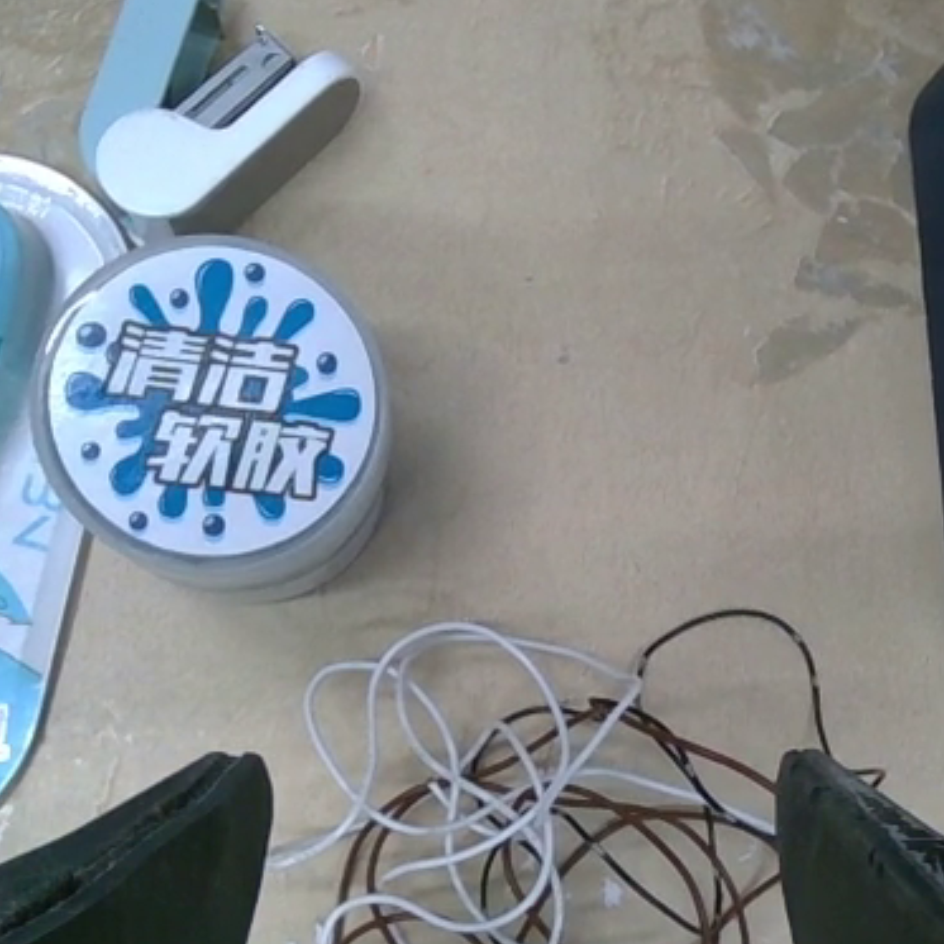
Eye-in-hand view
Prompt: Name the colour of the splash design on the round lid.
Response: Blue

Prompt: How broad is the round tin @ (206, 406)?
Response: About 62 millimeters

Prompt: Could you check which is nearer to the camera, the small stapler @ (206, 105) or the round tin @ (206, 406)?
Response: The round tin

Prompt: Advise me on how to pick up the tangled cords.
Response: Pinch the bundle near its middle and lift slowly so that loose loops don't snag.

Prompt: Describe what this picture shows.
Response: Two dark gripper fingers reach over a worn beige surface holding a round tub with Chinese writing on its lid, a stapler, a tangle of cords and a partly visible blue and white package.

